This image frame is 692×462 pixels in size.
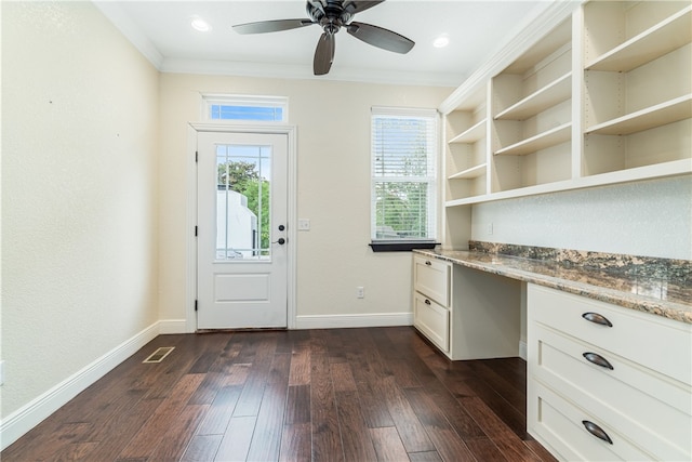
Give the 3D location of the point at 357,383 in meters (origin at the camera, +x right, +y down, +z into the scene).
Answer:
(0.08, 1.06, 2.03)

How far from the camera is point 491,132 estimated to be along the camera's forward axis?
94.7 inches

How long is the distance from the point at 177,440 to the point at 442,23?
336 cm

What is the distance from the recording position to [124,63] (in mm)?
2424

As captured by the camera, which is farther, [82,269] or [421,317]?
[421,317]

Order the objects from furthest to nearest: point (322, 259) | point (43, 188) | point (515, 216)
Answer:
point (322, 259)
point (515, 216)
point (43, 188)

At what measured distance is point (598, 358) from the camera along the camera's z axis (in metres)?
1.17

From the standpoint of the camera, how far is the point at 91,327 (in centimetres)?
206

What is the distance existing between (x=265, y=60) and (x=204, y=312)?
267 cm

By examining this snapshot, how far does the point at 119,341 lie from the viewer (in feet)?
7.77

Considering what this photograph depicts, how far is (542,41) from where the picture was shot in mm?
1968

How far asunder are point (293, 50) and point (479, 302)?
2.84 meters

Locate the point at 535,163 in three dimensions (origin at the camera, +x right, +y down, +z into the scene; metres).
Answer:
(1.54, -0.54, 2.36)

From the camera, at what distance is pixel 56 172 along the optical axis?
1.76 metres

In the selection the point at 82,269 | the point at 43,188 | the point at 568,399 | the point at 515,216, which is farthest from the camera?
the point at 515,216

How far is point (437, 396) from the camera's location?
6.13ft

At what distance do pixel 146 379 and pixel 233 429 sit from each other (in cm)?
98

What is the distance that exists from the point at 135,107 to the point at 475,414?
3504 mm

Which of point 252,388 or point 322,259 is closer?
point 252,388

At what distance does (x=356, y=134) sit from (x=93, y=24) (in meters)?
2.25

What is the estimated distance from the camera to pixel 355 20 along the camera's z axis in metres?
2.40

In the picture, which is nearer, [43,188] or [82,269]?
[43,188]

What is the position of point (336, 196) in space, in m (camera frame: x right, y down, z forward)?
(-0.10, -0.38, 3.17)
